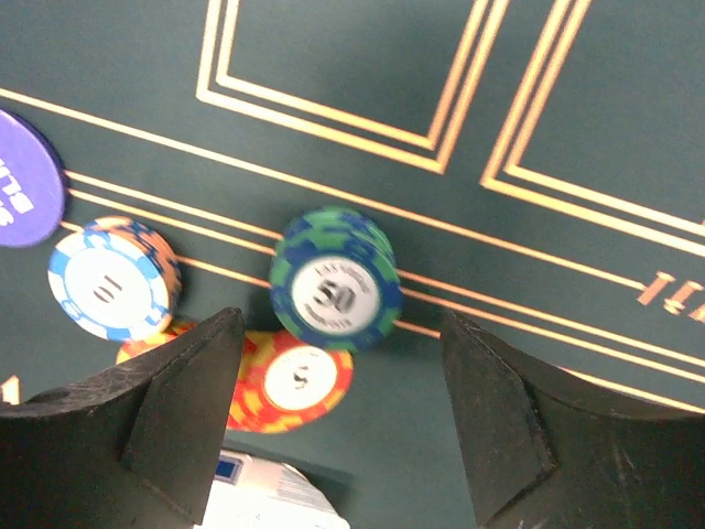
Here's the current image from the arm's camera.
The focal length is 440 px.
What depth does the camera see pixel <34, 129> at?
138 millimetres
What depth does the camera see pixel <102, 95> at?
133 millimetres
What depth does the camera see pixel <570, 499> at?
67 millimetres
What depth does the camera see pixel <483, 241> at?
143 millimetres
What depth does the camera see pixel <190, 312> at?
163 millimetres
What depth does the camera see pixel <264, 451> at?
188 millimetres
